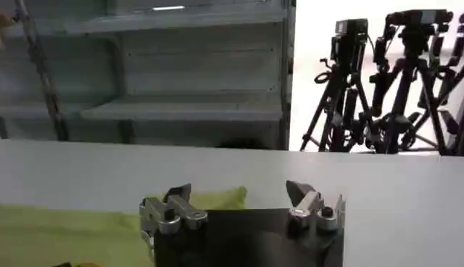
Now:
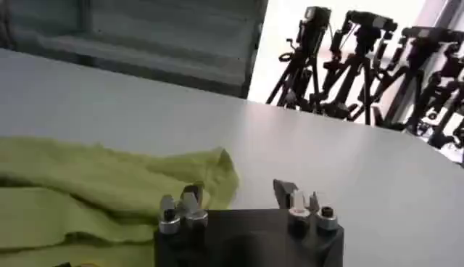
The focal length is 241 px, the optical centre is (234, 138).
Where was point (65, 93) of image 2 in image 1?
[93, 189]
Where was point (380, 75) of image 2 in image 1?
[442, 74]
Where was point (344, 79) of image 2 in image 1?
[397, 88]
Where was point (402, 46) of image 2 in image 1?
[462, 34]
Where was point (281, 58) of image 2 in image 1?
[317, 80]
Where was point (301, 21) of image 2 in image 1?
[333, 38]
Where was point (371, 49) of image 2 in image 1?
[425, 49]
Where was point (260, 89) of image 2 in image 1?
[300, 115]
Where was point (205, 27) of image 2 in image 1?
[232, 65]
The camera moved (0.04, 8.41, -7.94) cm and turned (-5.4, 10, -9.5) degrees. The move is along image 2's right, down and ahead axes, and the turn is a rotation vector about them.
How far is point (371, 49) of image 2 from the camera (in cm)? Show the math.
In image 1: (425, 49)
Lens distortion: small
Without the rotation = (425, 49) rotated by (5.4, -10, 9.5) degrees = (381, 62)
Shift in y = 62 − 49 = 13 px
Pixels from centre = 62 − 138 = -76 px
Depth = (focal length × move down − pixels from centre × move ahead) ÷ shift = (241 × 8.41 − (-76) × (-7.94)) ÷ 13 = (2026.81 − 603.44) ÷ 13 = 1423.37 ÷ 13 = 109.5 cm
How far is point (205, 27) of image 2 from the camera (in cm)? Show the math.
In image 1: (232, 65)
Lens distortion: small
Without the rotation = (232, 65) rotated by (5.4, -10, 9.5) degrees = (204, 35)
Shift in y = 35 − 27 = 8 px, too small to triangulate
Depth ≈ 129.3 cm
